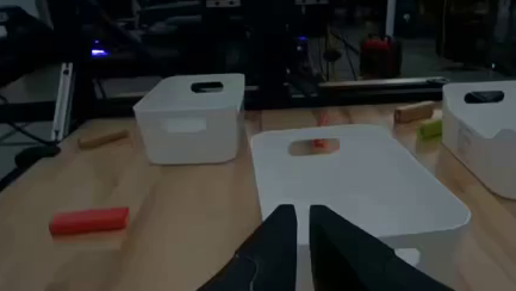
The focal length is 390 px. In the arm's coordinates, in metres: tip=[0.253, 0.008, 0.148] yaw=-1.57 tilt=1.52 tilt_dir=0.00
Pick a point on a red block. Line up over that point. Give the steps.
Red block: pixel (94, 220)
Going straight down, the gripper lands: below the picture
Offset right in the picture ≈ -0.196 m
Offset up in the picture ≈ 0.240 m
Picture right, in the arm's axes = (cos(yaw), sin(yaw)) = (cos(-1.57), sin(-1.57)) = (0.001, -1.000)
Picture up, in the arm's axes = (-sin(yaw), cos(yaw)) = (1.000, 0.001)
Move = offset right * picture right + offset up * picture up = -0.196 * (0.001, -1.000) + 0.240 * (1.000, 0.001) = (0.240, 0.196) m
New position = tip + move = (0.253, 0.008) + (0.240, 0.196) = (0.493, 0.204) m
Length of the move = sqrt(0.240^2 + 0.196^2) = 0.310 m
Lined up to begin with (within 0.02 m)? 0.310 >= 0.02, so no
